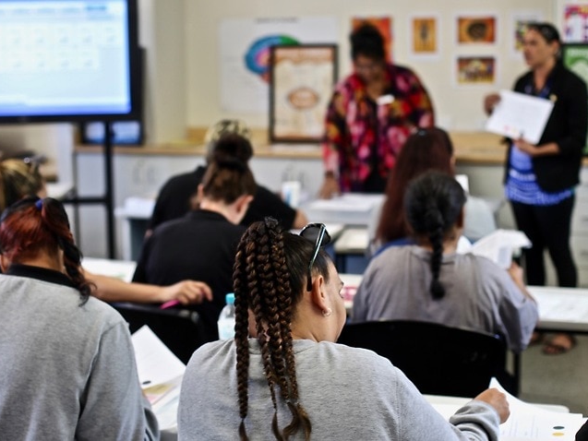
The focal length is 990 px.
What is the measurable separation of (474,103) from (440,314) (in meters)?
3.88

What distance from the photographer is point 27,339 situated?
206 centimetres

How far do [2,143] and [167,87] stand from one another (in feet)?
5.02

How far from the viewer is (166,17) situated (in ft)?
21.9

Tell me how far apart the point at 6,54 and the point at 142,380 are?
2.92 meters

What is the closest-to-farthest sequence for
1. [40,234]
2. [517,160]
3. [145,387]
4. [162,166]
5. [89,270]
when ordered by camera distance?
1. [40,234]
2. [145,387]
3. [89,270]
4. [517,160]
5. [162,166]

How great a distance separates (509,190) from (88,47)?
2.26 m

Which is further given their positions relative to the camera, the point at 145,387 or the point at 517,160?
the point at 517,160

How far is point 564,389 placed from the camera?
4.39 meters

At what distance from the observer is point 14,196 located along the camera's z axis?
309 cm

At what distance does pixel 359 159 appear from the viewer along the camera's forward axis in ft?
18.3

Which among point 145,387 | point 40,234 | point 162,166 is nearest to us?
point 40,234

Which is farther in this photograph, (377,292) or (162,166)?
(162,166)

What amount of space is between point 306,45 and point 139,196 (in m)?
1.51

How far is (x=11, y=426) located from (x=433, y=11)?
5.01m

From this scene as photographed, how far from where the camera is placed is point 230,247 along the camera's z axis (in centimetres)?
302

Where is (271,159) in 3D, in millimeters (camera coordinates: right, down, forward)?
(-143, -395, 6347)

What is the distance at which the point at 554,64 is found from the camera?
4750mm

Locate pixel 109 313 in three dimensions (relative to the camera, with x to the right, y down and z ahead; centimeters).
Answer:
(-40, 20, 213)

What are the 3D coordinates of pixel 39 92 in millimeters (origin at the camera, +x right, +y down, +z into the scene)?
(-1305, -655, 5050)

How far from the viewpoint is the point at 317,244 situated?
1.62 metres

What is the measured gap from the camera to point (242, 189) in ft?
10.4
